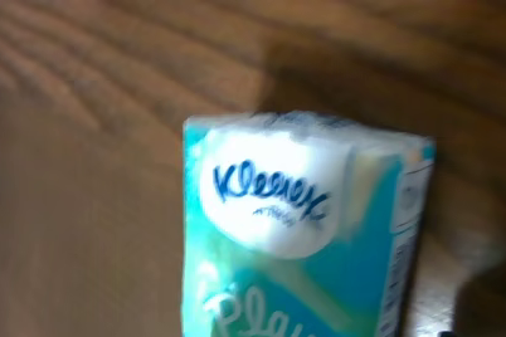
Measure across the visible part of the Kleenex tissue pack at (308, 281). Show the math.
Actual size ≈ 5.1 cm
Endpoints: (185, 254), (399, 301)
Size in the image = √((399 − 185)² + (301 − 254)²) = 219 px
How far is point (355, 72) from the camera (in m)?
0.098
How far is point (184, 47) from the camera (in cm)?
12.5
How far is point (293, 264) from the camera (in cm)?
8.3
